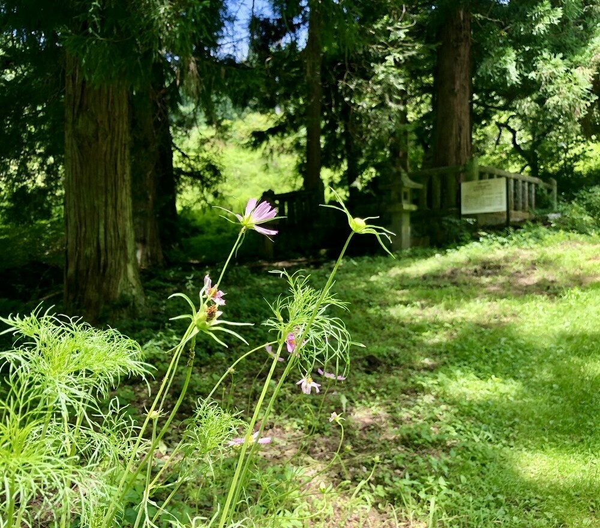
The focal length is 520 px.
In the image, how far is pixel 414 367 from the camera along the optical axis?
147 inches

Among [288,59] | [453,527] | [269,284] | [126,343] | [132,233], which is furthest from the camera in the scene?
[288,59]

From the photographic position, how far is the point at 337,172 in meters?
12.4

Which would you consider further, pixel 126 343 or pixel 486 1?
pixel 486 1

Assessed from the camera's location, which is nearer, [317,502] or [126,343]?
[126,343]

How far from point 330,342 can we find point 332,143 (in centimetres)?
794

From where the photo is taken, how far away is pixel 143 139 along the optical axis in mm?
6988

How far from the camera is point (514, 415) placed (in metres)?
2.99

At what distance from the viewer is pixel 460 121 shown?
9289mm

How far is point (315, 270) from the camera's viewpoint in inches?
290

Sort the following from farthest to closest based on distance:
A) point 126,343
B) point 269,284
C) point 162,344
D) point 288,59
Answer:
point 288,59 > point 269,284 > point 162,344 > point 126,343

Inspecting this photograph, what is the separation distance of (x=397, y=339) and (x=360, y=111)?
5408mm

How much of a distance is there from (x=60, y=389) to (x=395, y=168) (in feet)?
28.3

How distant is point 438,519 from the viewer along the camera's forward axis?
2.04 meters

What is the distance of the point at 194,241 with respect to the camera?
1227 cm

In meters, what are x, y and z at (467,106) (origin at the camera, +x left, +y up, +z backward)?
(-3.00, 2.83, -9.34)

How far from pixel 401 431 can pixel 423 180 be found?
7064 millimetres

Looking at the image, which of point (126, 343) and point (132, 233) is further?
point (132, 233)

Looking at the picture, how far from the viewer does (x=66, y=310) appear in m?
4.44

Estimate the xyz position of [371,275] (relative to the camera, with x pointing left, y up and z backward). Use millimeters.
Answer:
(-926, -145, -6781)

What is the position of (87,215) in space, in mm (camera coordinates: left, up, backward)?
(1766, 407, -4336)

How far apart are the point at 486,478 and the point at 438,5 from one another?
862cm

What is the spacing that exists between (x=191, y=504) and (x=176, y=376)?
150 cm
